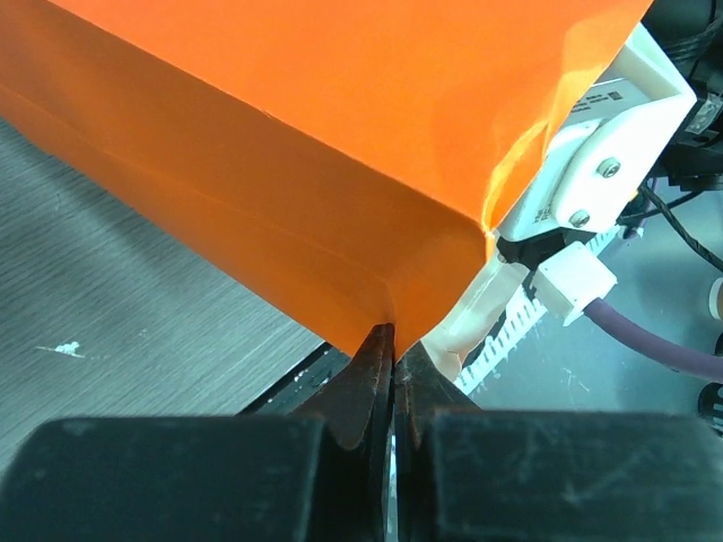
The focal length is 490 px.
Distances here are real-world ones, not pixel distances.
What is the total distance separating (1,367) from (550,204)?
29.3 cm

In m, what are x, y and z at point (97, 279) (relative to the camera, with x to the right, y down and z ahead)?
(-0.153, 0.005, 0.295)

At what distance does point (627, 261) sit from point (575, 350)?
0.135m

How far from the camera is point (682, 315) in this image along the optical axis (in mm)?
632

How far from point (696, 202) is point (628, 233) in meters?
0.171

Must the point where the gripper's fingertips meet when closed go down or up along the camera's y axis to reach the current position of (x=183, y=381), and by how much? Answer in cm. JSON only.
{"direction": "down", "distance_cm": 5.2}

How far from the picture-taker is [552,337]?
496 mm

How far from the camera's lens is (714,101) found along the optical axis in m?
0.171

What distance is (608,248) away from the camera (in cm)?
53.8

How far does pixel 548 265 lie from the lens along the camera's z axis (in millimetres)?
148

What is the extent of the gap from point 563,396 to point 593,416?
20.99 inches

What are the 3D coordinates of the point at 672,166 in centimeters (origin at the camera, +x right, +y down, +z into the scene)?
(28.3, -9.5, 42.1)

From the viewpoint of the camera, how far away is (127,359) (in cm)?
30.5

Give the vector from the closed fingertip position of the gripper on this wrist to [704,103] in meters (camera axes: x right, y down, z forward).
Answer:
(0.119, -0.082, 0.023)

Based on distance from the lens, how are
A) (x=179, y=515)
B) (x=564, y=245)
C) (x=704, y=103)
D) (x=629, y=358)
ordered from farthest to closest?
(x=629, y=358) > (x=704, y=103) > (x=564, y=245) > (x=179, y=515)

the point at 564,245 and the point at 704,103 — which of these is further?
the point at 704,103

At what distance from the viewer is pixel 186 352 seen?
0.322 meters

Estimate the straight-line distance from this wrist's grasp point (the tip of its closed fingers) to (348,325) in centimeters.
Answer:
1.5

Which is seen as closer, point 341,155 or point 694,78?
point 341,155

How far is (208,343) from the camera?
1.078 ft

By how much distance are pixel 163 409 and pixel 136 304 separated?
0.227 ft

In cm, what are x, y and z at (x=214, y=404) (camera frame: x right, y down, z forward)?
(-9.8, 8.9, 33.3)

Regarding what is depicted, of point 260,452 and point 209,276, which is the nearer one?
point 260,452

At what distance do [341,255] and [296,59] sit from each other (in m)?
0.047

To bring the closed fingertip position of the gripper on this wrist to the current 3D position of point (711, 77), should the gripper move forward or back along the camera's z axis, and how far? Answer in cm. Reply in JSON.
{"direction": "forward", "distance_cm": 1.9}

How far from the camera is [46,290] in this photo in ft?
0.929

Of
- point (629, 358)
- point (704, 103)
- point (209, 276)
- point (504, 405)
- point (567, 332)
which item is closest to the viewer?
point (704, 103)
